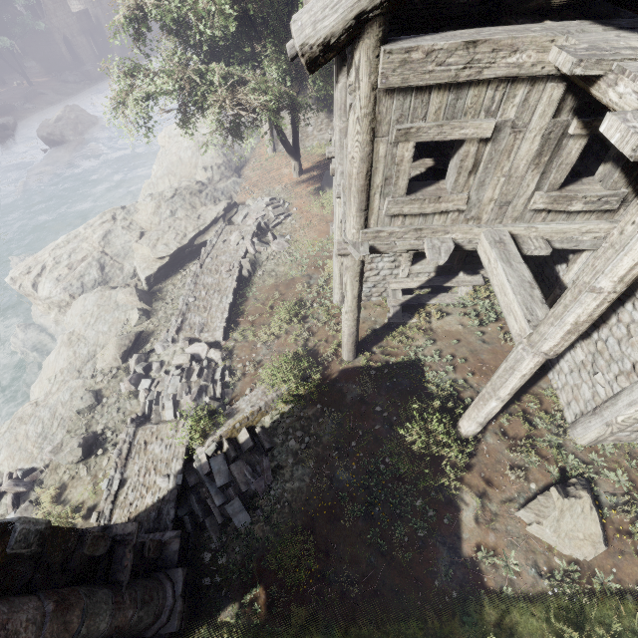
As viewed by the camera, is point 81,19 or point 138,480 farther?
point 81,19

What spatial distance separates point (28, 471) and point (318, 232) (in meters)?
13.3

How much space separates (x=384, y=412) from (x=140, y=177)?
1205 inches

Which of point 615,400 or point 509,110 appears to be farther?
point 615,400

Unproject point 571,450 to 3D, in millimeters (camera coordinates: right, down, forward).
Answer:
(5261, 2729, 6641)

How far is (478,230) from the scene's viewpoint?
5812 millimetres

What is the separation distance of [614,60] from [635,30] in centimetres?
116

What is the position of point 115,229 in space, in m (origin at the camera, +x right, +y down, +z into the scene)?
(-10.35, -4.53, 16.20)

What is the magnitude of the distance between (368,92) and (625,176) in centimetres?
422

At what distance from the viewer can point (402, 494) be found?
6809 millimetres

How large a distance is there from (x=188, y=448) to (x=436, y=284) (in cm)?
837

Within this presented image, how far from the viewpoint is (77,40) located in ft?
159

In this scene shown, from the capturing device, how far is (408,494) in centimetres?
677

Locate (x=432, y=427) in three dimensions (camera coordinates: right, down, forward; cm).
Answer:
(244, 234, 689)

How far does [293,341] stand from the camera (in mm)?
10328

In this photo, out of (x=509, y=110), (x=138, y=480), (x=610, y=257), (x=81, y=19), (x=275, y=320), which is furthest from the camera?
(x=81, y=19)

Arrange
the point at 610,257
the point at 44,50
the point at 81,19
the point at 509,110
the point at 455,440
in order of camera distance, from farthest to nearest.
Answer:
the point at 81,19, the point at 44,50, the point at 455,440, the point at 509,110, the point at 610,257

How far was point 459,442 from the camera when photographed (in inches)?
260

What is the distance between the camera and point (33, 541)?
3.91 metres

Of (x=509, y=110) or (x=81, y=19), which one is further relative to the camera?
(x=81, y=19)

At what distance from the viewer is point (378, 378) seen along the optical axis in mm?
8633

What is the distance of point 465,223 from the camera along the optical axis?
5.78 metres

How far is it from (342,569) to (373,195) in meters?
7.16
